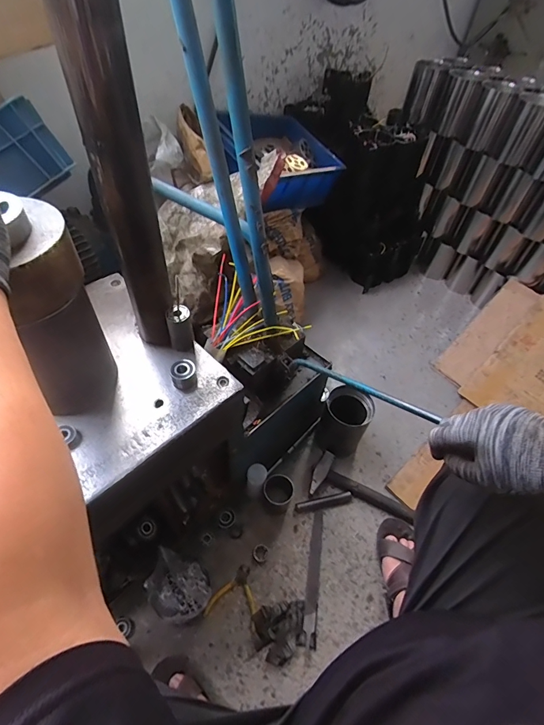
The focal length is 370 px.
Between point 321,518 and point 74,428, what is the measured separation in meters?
0.617

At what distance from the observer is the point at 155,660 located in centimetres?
71.0

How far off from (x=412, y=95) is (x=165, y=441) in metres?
1.447

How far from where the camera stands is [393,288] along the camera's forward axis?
4.938ft

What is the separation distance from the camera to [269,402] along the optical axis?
0.784 meters

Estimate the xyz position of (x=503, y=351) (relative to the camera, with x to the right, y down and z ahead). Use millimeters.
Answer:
(717, -35, 1158)

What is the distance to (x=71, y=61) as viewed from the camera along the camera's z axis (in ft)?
1.137

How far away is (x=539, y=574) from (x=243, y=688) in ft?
1.887

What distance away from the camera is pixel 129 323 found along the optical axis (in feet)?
2.171

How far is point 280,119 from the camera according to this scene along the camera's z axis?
1287 mm

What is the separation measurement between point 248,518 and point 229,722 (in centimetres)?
48.2

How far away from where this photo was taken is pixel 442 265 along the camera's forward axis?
4.903 feet

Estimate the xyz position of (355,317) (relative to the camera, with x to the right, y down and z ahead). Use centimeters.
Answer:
(30.3, -16.5, 136.4)

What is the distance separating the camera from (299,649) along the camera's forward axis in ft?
2.428

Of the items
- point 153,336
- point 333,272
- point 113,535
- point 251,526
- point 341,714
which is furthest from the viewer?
point 333,272

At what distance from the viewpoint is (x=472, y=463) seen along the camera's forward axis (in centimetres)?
39.3

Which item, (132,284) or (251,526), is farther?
(251,526)

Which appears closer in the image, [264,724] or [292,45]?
[264,724]

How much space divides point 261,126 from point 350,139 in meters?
0.327

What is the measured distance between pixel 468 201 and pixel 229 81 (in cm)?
113.8

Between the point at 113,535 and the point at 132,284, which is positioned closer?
the point at 132,284

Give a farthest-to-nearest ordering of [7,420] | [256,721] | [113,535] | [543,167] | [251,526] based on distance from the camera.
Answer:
[543,167], [251,526], [113,535], [256,721], [7,420]

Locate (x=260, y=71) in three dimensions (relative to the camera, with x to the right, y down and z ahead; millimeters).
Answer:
(-38, -930, 1195)
